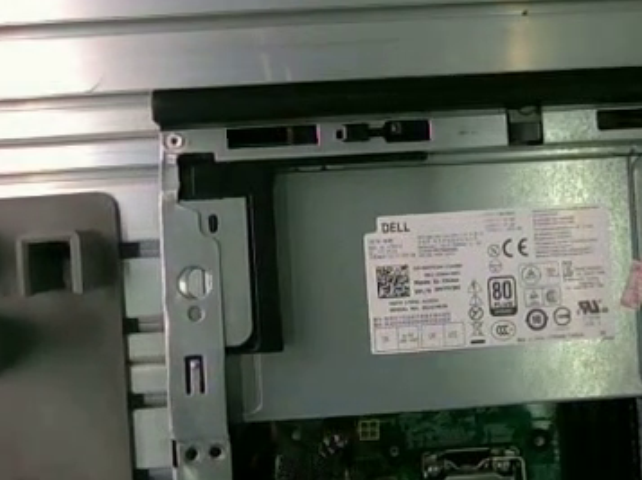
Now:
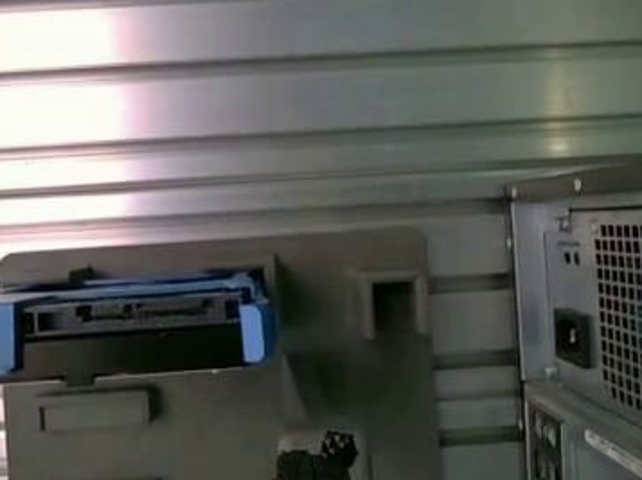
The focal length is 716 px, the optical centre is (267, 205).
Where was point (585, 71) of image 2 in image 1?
[283, 39]
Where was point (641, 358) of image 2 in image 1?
hidden
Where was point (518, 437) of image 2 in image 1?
hidden
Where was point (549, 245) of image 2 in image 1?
hidden
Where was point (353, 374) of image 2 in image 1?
[42, 337]
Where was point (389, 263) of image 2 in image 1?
[79, 228]
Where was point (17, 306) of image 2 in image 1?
out of view
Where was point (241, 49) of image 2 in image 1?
out of view
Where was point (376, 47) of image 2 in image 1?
[74, 17]
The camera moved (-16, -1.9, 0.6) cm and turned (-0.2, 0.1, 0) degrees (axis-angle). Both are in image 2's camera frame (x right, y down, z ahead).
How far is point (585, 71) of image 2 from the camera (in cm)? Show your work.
Match in image 1: (283, 39)
Lens distortion: small
With the camera's turn undone = (283, 39) rotated by (0.2, -0.1, 0) degrees = (282, 36)
Parallax in x = 282 − 585 = -303 px
Pixels from centre = 282 − 267 = 15 px
Depth = (focal length × move right − pixels from centre × move ahead) ÷ parallax = (716 × (-16) − 15 × 0.6) ÷ (-303) = (-11456 − 9) ÷ (-303) = -11465 ÷ (-303) = 37.8 cm
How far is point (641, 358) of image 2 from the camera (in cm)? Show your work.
Match in image 1: hidden, so can't triangulate
Estimated depth ≈ 27.1 cm
